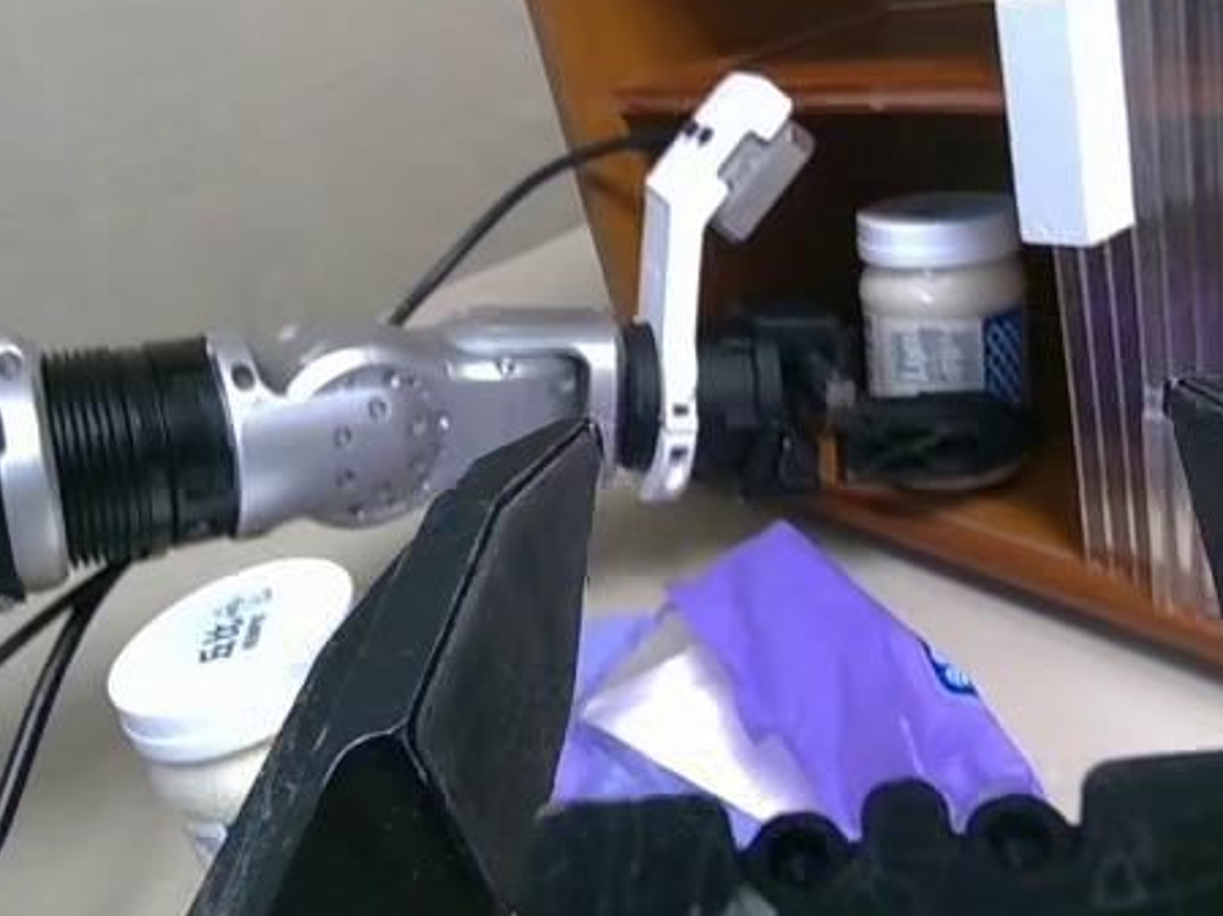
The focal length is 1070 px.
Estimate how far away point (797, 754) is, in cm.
22.6
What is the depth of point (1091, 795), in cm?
6.1
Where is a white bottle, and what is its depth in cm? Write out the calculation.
Location: (938, 289)
Edges: (937, 193), (945, 389)
Span in the image = √((945 - 937)² + (389 - 193)²) = 196 px
True span ≈ 6.3 cm
Depth = focal length × true span / span in the image = 1070 × 6.3 / 196 = 34.4 cm
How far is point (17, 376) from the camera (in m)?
0.24
